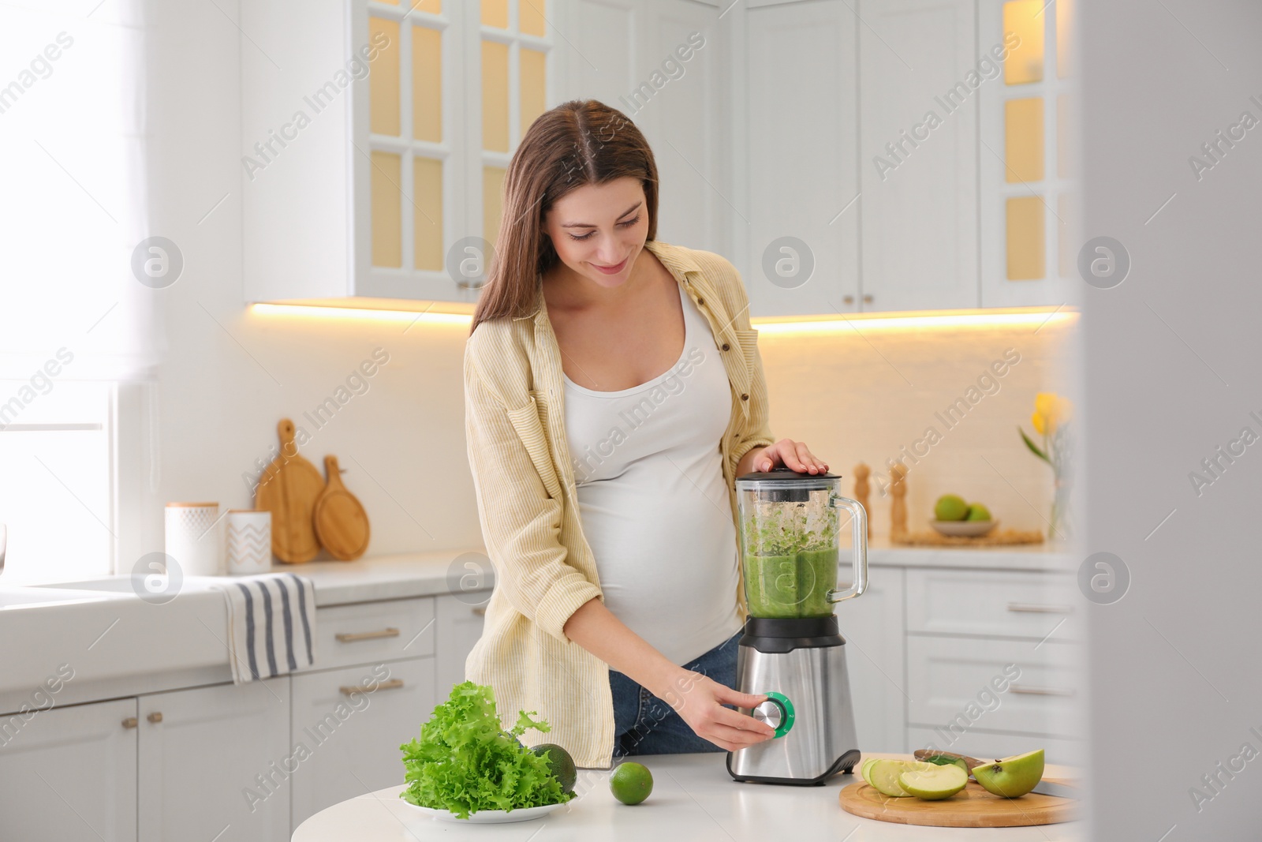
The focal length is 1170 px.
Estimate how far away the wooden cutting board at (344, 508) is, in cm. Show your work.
Opposite edges: (324, 459), (367, 546)
True size ~ 26.6 cm
Size in the image = sqrt((367 - 324)**2 + (546 - 459)**2) = 97 px
Distance from the camera = focal length * true size / size in the image = 1170 * 26.6 / 97 = 320.8 cm
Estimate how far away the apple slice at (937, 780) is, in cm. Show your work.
Opposite edges: (898, 780), (968, 780)
True size ~ 6.6 cm
Size in the image = 968 - 898 = 70 px
Distance from the camera = focal length * true size / size in the image = 1170 * 6.6 / 70 = 110.3 cm
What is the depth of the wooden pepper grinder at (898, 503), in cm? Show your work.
Opposite edges: (898, 462), (899, 543)
True size ~ 25.1 cm
Size in the image = sqrt((899 - 898)**2 + (543 - 462)**2) = 81 px
Distance from the camera = focal length * true size / size in the image = 1170 * 25.1 / 81 = 362.6 cm
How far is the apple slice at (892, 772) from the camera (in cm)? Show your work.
Opposite edges: (864, 762), (929, 768)
True size ~ 6.3 cm
Size in the image = sqrt((929 - 864)**2 + (768 - 762)**2) = 65 px
Distance from the camera = focal length * true size / size in the image = 1170 * 6.3 / 65 = 113.4 cm
